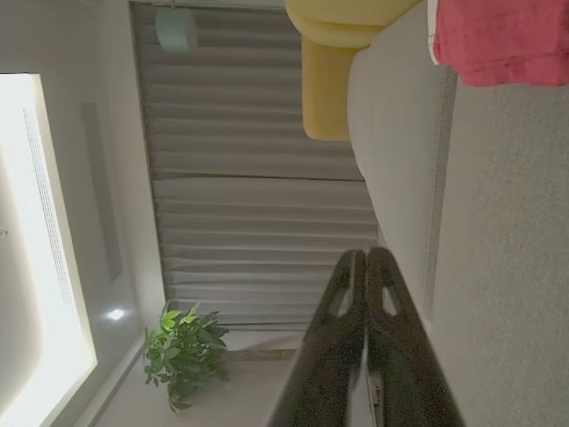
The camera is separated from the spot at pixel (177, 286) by 4.40 m.
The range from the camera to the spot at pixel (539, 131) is 0.23 m.
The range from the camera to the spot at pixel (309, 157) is 3.97 m.
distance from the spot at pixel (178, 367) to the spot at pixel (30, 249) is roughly 1.43 m
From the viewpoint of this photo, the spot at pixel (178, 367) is 3.66 m away.
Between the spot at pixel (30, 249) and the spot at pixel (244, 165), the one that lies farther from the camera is the spot at pixel (244, 165).
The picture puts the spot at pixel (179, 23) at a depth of 3.49 m.
